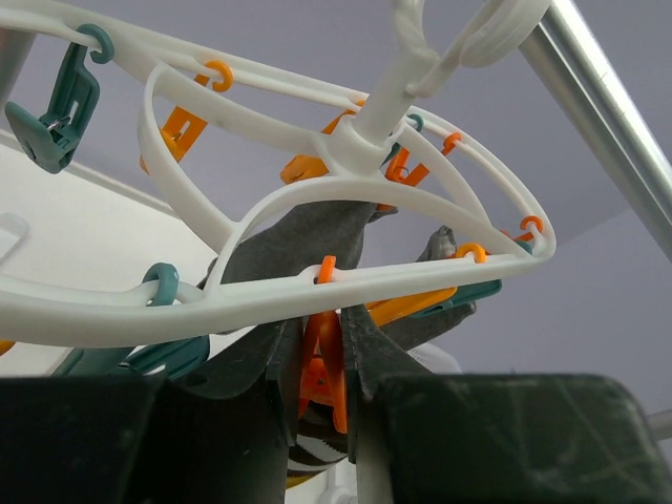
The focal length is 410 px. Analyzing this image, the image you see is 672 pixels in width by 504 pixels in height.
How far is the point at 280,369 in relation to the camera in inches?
3.24

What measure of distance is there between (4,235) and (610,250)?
0.94m

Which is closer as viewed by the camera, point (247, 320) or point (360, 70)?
point (247, 320)

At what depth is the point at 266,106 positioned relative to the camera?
52.5 centimetres

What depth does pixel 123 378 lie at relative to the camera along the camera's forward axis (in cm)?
3.4

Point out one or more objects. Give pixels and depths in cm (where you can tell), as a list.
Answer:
- hanger ring (263, 200)
- orange clip (323, 370): 12.8 cm

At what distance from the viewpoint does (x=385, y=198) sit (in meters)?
0.17

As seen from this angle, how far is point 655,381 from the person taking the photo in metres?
0.65

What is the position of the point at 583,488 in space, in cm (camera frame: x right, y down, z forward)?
(1.7, 1.6, 2.9)

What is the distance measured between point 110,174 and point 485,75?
0.55 meters

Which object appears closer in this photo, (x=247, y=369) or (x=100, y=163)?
(x=247, y=369)

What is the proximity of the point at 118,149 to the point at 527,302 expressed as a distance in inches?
31.10

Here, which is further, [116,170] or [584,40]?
[116,170]

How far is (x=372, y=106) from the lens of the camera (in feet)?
0.50

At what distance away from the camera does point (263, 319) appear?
0.11 meters

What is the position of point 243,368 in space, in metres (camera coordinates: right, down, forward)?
(-0.019, 0.022, 0.082)

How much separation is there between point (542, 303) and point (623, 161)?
74.1 centimetres

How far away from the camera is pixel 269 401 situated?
0.07 m
